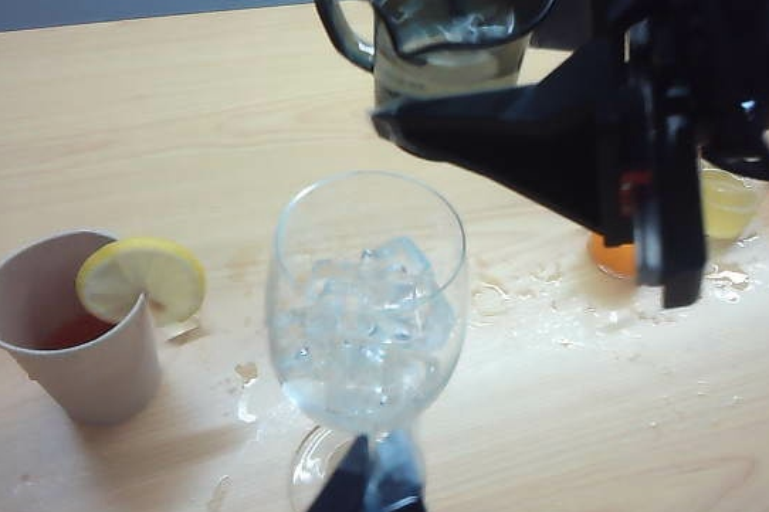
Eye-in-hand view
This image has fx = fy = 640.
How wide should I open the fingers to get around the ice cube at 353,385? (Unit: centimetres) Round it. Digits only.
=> 2
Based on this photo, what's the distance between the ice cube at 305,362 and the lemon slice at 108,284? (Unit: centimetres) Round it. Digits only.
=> 14
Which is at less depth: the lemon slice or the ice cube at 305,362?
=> ice cube
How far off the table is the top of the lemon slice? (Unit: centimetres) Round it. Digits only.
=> 11
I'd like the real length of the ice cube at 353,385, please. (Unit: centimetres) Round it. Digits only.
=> 3
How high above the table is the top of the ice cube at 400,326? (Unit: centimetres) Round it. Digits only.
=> 16
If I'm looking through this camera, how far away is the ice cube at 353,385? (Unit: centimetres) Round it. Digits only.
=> 24
